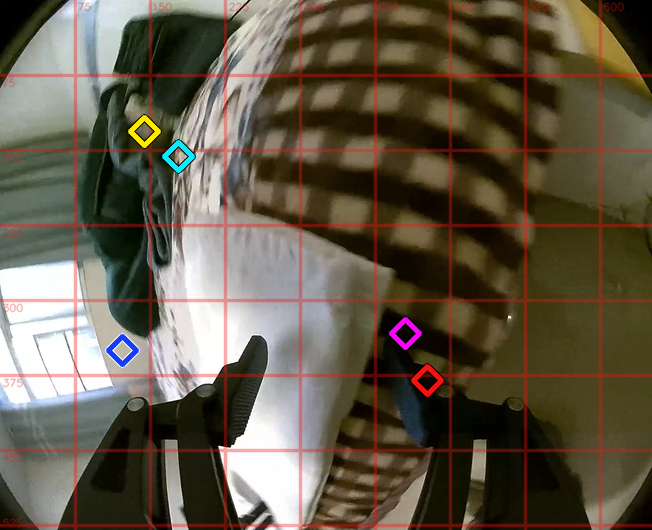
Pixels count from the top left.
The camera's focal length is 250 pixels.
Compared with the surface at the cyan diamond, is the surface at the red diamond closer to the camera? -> Yes.
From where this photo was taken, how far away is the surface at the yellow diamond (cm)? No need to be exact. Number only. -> 39
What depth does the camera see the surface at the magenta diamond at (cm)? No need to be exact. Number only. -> 10
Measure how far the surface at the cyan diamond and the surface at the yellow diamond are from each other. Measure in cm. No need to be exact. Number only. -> 14
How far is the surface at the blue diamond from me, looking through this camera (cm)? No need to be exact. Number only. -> 162
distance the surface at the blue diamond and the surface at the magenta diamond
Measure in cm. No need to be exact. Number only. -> 243
